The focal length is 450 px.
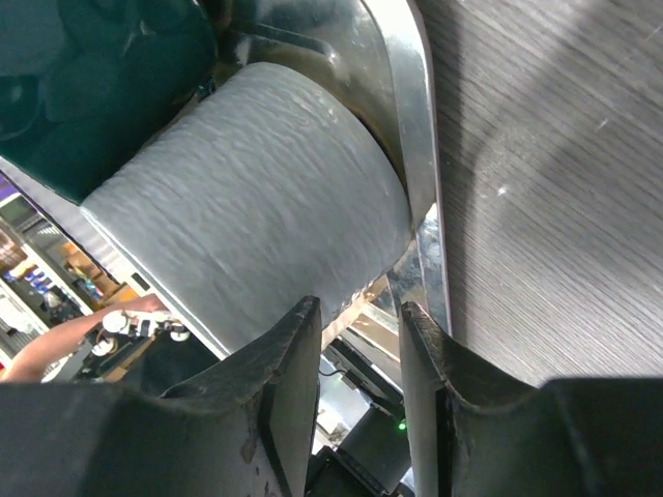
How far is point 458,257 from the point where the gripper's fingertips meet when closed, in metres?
0.05

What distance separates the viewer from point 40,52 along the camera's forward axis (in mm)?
138

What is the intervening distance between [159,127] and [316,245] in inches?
3.43

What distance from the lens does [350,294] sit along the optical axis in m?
0.16

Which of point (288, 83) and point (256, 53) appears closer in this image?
point (288, 83)

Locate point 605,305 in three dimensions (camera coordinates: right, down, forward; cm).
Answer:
(8.6, 1.8, 13.3)

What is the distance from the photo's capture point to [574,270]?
0.13 m

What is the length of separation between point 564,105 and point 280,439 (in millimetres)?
93

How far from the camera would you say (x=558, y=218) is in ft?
0.41

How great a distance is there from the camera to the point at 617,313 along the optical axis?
0.432 ft

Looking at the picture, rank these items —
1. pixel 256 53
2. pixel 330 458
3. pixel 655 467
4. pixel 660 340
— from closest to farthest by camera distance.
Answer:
pixel 655 467
pixel 660 340
pixel 256 53
pixel 330 458

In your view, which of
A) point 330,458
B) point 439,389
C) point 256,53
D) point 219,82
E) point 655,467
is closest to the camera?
point 655,467

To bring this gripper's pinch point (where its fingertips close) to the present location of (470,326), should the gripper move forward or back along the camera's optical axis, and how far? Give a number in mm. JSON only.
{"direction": "forward", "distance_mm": 62}

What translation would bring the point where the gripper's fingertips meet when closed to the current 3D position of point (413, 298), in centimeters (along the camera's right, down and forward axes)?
(3.3, 0.6, 7.7)

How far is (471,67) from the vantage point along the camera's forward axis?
0.363 feet

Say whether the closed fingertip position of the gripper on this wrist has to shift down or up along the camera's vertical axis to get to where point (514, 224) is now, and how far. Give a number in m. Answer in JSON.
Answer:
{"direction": "up", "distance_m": 0.028}

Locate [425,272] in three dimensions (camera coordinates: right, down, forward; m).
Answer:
(0.042, 0.011, 0.196)

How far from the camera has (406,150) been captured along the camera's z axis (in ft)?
0.48

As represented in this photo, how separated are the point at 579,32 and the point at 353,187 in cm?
7.8

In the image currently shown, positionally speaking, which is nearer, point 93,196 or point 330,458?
point 93,196

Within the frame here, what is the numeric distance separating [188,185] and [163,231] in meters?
0.01

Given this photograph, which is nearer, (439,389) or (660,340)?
(439,389)

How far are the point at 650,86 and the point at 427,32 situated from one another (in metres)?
0.05

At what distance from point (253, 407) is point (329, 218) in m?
0.09

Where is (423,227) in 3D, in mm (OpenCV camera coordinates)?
(35, -8, 169)

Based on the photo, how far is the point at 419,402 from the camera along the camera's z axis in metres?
0.08

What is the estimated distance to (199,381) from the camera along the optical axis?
82 mm
